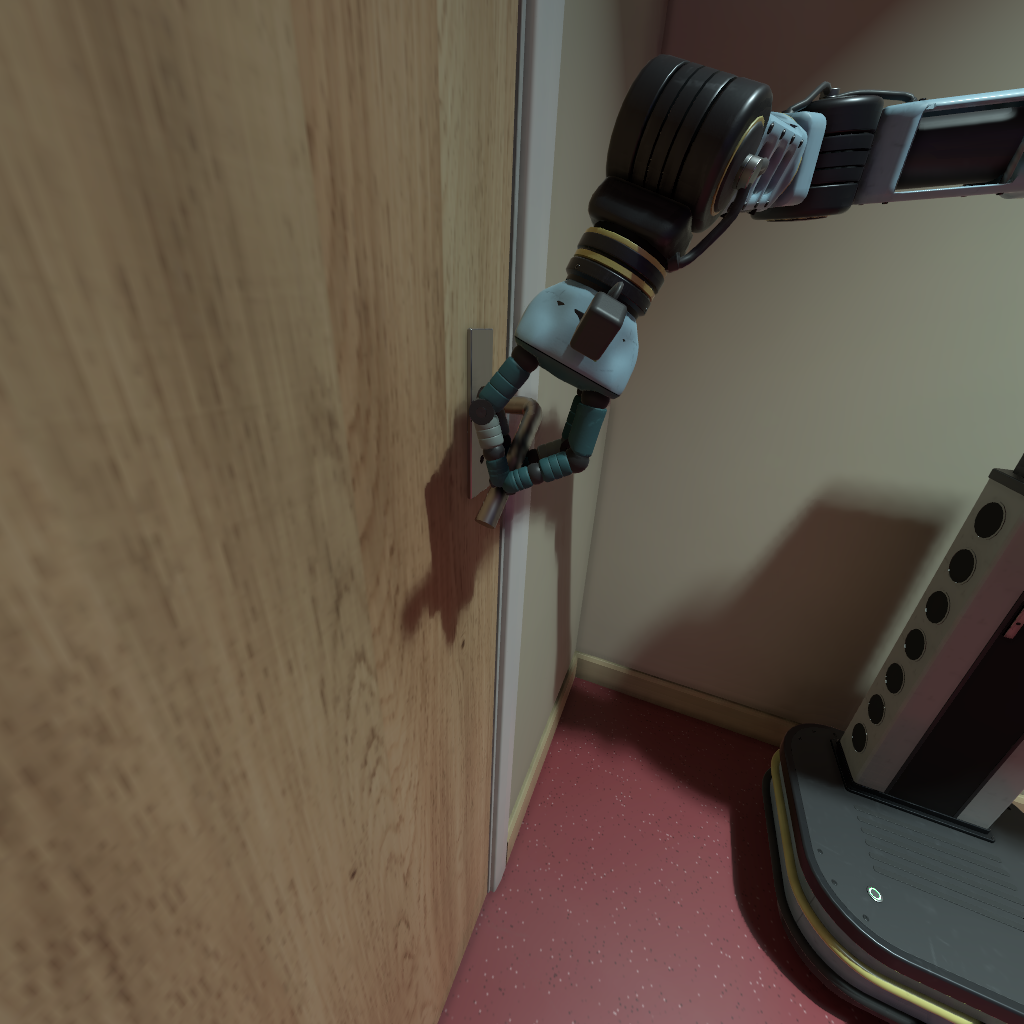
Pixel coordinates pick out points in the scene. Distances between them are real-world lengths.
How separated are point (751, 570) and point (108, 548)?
1.181m

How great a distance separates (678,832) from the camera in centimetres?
97.7

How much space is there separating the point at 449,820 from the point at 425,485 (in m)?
0.476

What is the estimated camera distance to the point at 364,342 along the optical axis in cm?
23.2

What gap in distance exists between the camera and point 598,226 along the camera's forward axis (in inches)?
9.72

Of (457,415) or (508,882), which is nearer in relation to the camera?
(457,415)

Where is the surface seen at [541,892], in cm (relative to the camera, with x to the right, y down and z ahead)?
(6.2, 80.1, 86.3)

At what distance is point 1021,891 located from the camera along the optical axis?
697mm

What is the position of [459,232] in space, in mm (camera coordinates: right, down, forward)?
(-38, -201, 294)

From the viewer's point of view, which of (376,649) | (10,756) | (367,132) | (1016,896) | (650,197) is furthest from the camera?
(1016,896)

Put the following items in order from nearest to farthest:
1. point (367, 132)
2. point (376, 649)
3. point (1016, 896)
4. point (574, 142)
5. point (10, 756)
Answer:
1. point (10, 756)
2. point (367, 132)
3. point (376, 649)
4. point (574, 142)
5. point (1016, 896)

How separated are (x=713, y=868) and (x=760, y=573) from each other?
0.676 metres

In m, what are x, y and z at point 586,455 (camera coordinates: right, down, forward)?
(0.052, -0.039, 0.286)

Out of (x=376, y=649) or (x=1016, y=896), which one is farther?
(x=1016, y=896)

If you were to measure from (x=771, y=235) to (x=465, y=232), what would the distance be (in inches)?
31.35

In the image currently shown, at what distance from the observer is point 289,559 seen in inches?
8.43

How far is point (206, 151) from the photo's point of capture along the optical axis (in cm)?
14.5

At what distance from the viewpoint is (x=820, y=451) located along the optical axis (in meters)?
0.892

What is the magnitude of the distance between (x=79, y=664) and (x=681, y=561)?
114.4cm

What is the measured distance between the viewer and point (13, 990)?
0.468 ft

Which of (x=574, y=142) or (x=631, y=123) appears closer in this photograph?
(x=631, y=123)

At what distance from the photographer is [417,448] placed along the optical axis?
300 mm

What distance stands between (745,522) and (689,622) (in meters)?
0.337
